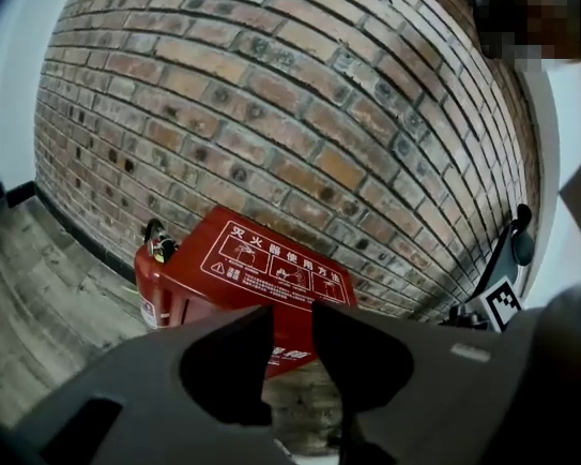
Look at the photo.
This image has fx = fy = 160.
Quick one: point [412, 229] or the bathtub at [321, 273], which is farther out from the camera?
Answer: not visible
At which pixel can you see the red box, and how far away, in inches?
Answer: [262, 271], 10.2 inches
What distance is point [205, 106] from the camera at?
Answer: 9.4 inches
